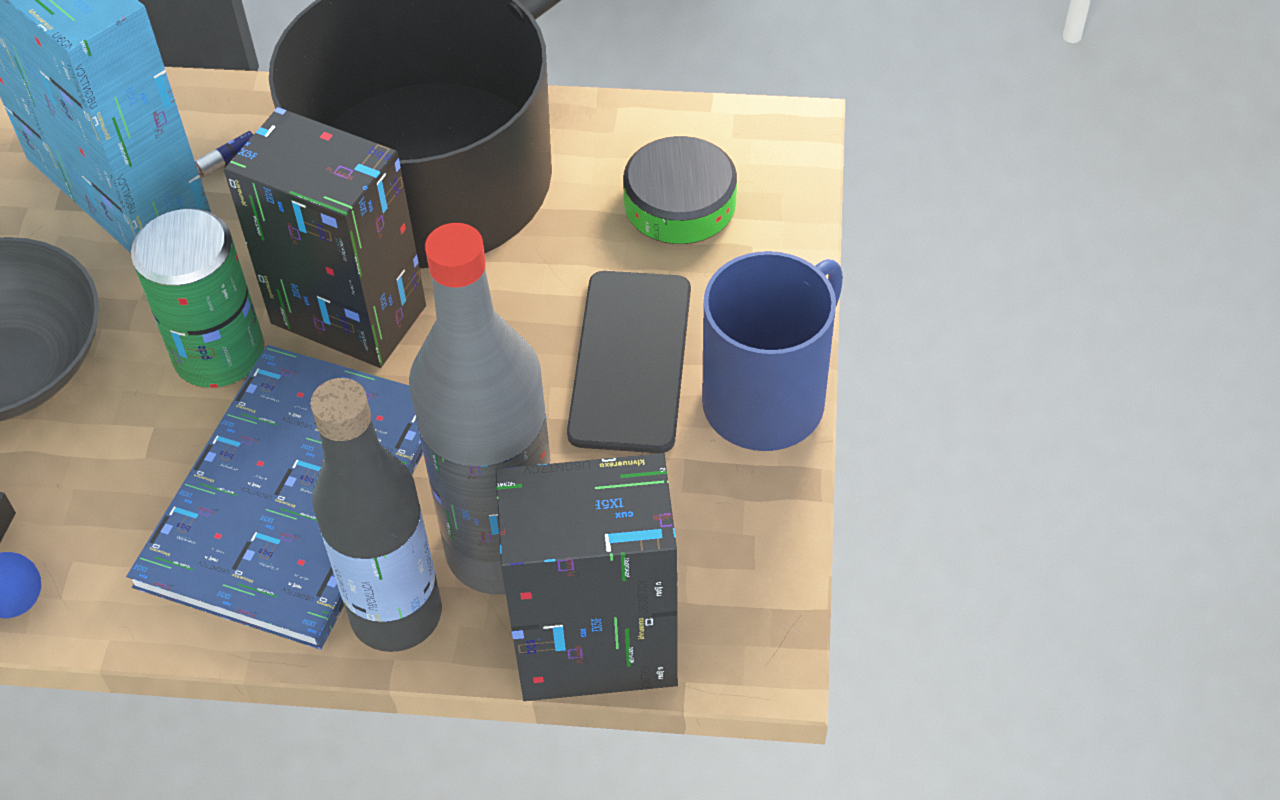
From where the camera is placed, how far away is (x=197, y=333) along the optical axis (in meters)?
1.183

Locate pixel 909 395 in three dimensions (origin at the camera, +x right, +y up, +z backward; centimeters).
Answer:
(35.3, 0.6, -230.2)

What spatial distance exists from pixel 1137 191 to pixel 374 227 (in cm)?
162.1

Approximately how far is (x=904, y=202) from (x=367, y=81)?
49.63 inches

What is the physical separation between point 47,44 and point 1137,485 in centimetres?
151.0

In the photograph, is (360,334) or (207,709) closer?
(360,334)

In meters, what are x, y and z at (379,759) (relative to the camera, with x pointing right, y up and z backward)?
(-0.299, -0.413, -2.015)

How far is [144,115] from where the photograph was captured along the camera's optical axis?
1206 mm

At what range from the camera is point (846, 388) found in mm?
2310

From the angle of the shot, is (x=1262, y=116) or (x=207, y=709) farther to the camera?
(x=1262, y=116)

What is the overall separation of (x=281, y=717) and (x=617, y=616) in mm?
1137

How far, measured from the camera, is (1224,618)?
2100 mm

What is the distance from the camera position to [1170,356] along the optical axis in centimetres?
233.1

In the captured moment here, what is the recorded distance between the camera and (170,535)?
1.150 m

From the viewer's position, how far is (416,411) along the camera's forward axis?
100.7cm

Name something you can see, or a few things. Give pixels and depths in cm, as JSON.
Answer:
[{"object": "bottle", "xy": [372, 525], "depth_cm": 99.8}, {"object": "can", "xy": [680, 189], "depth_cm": 129.4}]

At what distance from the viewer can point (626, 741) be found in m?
2.022

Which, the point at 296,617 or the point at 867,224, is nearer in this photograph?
the point at 296,617
